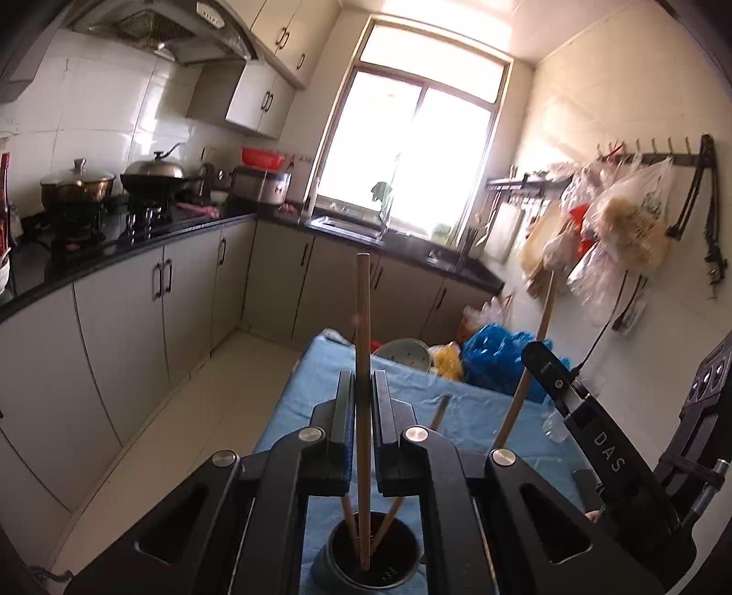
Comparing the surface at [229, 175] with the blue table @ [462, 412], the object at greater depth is the surface at [229, 175].
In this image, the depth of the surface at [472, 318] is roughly 132 cm.
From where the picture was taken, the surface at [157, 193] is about 83 cm away.
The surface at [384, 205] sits 172 cm from the camera.
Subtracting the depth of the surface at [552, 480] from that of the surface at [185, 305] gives 62 cm.
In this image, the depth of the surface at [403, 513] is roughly 30 cm.
